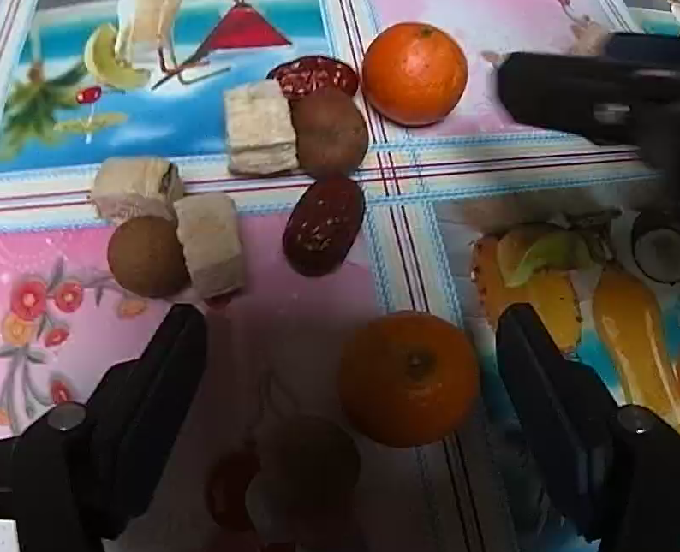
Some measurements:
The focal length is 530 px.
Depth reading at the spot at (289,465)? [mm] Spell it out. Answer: one hundred twenty-five millimetres
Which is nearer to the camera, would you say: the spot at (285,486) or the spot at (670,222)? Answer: the spot at (285,486)
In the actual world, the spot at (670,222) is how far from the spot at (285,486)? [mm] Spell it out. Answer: one hundred fifty-nine millimetres
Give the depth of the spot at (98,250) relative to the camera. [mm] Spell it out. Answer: one hundred forty millimetres
